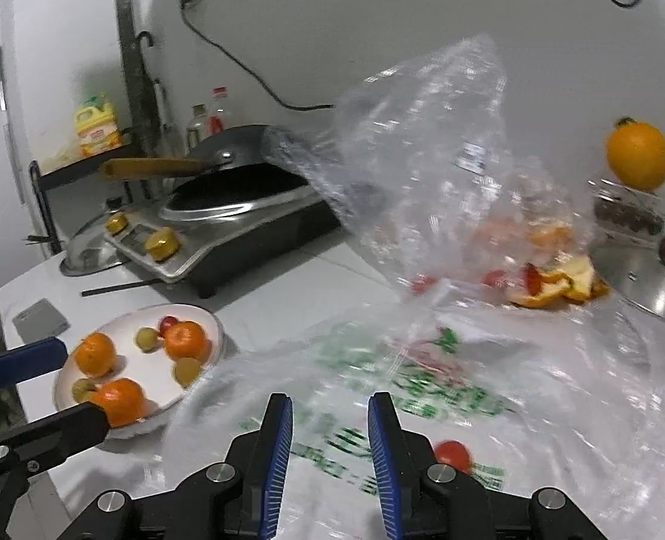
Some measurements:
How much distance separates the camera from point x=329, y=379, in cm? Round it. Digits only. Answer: 29
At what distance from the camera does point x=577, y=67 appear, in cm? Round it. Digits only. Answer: 41
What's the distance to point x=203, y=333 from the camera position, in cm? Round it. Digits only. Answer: 31
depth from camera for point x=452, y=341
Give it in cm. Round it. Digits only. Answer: 26
